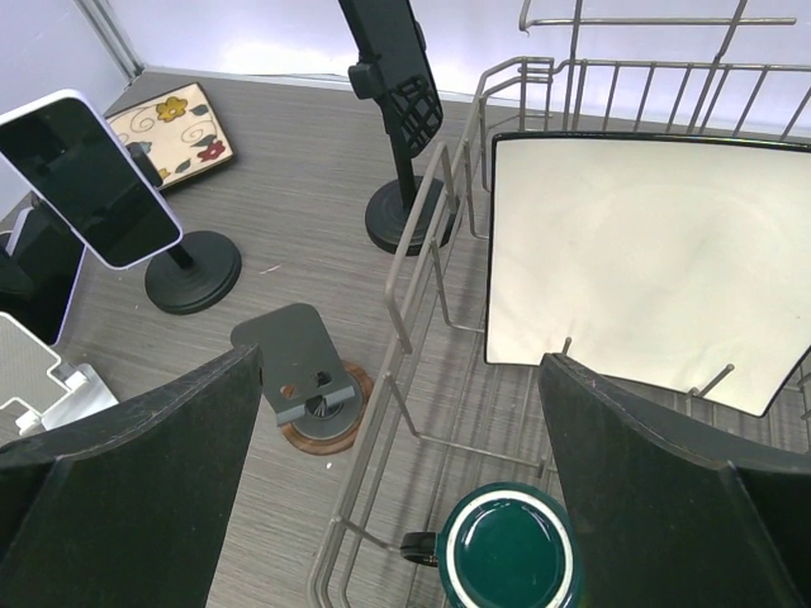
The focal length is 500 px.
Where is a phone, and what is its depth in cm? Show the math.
Location: (63, 148)
Endpoints: (55, 210), (123, 148)
Span in pixels = sqrt((123 - 55)**2 + (210 - 148)**2) = 92 px
Actual span ~ 7.5 cm
Distance = focal length * actual span / span in pixels = 500 * 7.5 / 92 = 40.8 cm
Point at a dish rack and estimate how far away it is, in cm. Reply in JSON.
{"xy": [451, 424], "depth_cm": 44.1}
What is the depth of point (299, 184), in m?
0.636
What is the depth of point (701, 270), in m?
0.302
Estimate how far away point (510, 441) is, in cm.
42.8
